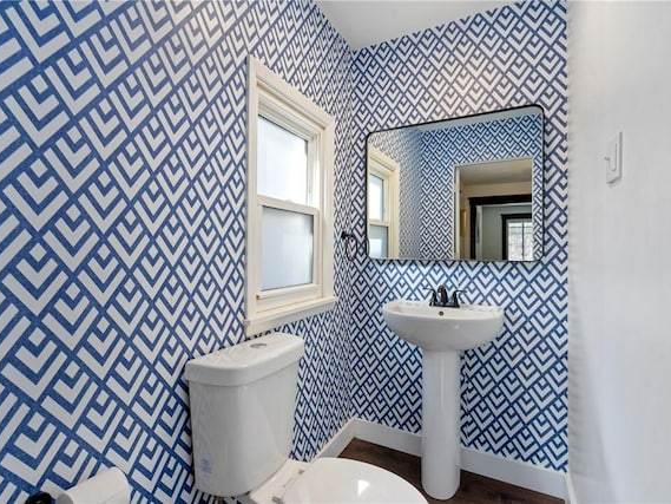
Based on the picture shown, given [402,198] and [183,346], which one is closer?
[183,346]

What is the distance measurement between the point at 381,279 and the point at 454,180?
0.71m

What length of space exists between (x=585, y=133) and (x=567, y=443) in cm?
142

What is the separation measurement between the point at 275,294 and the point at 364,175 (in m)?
1.06

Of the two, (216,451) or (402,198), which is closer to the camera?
(216,451)

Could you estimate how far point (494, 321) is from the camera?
1.67 metres

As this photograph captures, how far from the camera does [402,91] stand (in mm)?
2169

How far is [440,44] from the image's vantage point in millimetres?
2075

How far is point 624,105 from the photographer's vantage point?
88 cm

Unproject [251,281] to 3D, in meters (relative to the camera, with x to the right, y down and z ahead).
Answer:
(-0.32, 0.11, 1.39)

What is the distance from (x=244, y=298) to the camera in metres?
1.36

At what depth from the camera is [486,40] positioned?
1.97 meters

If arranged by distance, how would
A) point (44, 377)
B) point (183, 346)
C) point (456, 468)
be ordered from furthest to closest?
point (456, 468) > point (183, 346) > point (44, 377)

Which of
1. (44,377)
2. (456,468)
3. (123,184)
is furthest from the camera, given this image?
(456,468)

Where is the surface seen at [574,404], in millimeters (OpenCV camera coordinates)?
(1042, 663, 1628)

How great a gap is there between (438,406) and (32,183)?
1783 mm

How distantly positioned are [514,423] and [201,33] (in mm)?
2203

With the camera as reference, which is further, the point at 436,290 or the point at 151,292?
the point at 436,290

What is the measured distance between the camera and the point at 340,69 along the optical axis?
7.02 feet

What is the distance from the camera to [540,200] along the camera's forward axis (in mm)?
1844

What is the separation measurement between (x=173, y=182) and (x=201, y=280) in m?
0.32

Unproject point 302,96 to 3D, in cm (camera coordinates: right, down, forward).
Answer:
(-16, -73, 172)

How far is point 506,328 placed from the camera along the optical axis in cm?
192
